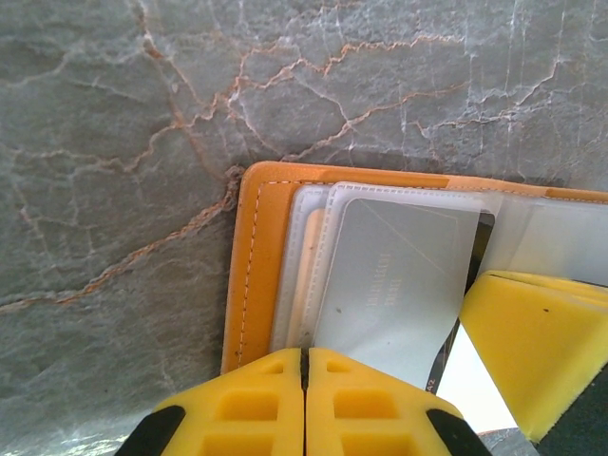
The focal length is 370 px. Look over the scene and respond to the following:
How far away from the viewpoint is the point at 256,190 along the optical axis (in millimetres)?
79

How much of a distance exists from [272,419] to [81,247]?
0.05 meters

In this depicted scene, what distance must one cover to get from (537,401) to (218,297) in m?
0.08

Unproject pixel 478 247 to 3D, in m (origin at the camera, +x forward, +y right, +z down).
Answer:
(0.108, 0.052, 0.005)

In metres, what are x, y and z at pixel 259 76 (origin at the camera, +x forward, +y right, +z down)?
(0.075, -0.008, -0.031)

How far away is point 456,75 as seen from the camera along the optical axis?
0.320 feet

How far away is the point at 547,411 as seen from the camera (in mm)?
83

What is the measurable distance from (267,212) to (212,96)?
0.084ft

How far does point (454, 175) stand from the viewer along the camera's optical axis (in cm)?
11.0

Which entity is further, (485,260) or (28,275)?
(485,260)

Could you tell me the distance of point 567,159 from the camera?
0.437 feet

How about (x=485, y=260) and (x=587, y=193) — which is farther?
(x=587, y=193)

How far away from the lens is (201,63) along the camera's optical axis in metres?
0.07

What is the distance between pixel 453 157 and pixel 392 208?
3.1 cm

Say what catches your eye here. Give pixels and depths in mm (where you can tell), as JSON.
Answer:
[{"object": "open holder", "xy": [249, 275], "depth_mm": 84}, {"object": "grey card", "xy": [399, 286], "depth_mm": 99}, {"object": "clear sleeve", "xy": [546, 242]}, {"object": "grey marbled table", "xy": [114, 142], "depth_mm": 67}]

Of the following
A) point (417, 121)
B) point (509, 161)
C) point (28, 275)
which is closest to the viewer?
point (28, 275)

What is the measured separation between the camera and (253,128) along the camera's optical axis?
0.08 m

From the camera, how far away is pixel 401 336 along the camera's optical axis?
0.347ft
